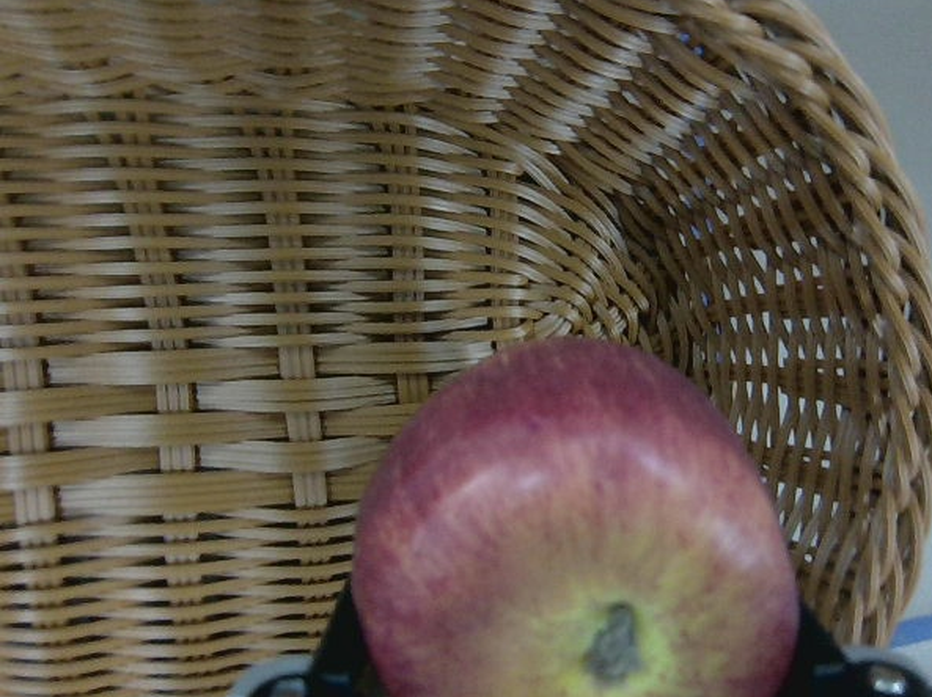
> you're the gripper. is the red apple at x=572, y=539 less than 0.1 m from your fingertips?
Yes
